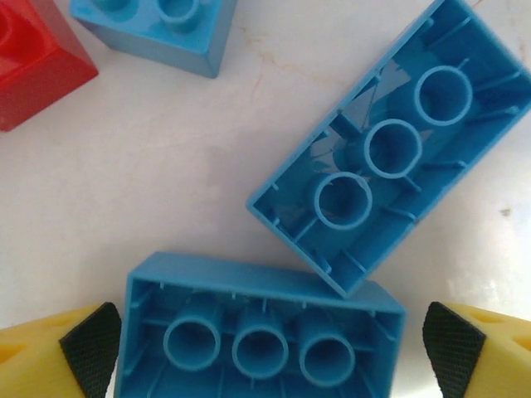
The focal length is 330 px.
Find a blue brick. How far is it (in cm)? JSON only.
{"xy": [214, 327], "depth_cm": 7.6}
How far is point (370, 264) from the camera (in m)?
0.075
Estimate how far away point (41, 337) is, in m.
0.071
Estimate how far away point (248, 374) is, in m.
0.076
